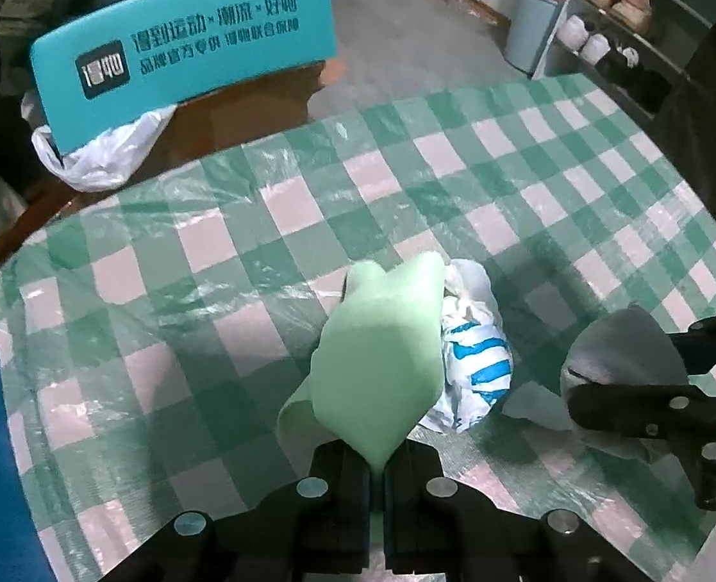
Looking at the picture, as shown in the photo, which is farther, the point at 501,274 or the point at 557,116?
the point at 557,116

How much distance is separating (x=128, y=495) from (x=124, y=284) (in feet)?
0.389

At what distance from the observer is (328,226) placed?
244 mm

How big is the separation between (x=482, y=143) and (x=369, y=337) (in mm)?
244

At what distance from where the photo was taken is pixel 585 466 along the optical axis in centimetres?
18.8

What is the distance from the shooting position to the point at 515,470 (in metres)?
0.188

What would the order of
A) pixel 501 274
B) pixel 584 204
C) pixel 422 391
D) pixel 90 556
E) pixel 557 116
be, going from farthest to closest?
1. pixel 557 116
2. pixel 584 204
3. pixel 501 274
4. pixel 90 556
5. pixel 422 391

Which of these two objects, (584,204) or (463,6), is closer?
(584,204)

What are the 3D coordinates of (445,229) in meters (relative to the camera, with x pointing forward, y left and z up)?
(0.257, -0.059, 0.042)

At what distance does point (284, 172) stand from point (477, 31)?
4.625ft

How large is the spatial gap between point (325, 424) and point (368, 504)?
0.026 m

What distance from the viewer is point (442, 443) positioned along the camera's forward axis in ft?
0.636

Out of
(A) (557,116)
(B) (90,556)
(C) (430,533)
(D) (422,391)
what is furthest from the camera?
(A) (557,116)

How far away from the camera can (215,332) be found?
20.4cm

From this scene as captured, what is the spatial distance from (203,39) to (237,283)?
0.302 metres

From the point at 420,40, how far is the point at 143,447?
133.2cm

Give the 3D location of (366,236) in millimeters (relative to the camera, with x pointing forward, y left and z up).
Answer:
(246, -6, 34)

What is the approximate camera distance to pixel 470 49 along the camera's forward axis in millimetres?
1109

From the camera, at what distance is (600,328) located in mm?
131

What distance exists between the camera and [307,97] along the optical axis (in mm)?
509

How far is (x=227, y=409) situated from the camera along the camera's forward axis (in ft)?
0.610

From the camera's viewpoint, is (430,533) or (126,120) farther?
(126,120)

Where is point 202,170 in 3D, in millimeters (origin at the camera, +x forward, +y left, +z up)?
(234, 101, 79)
